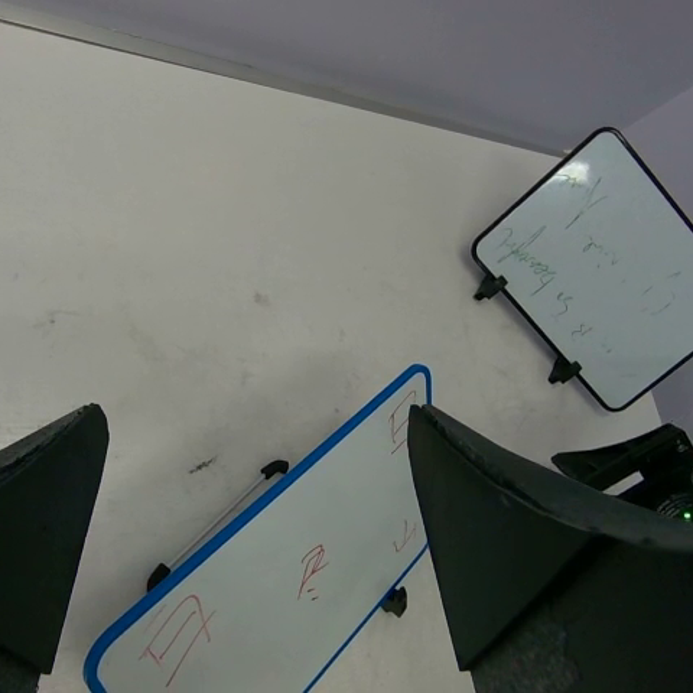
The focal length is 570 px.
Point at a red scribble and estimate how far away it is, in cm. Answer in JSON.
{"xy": [191, 602], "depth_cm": 30.2}
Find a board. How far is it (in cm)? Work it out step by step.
Position in the image: (605, 266)
Edge pixels: (542, 334), (681, 212)
Apparent size = √((681 - 542)² + (334 - 212)²) = 185 px
True size ≈ 20.8 cm
Distance from the camera = focal length · true size / apparent size = 570 · 20.8 / 185 = 64.1 cm
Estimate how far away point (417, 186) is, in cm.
70.8
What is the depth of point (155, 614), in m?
0.283
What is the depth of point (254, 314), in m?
0.541
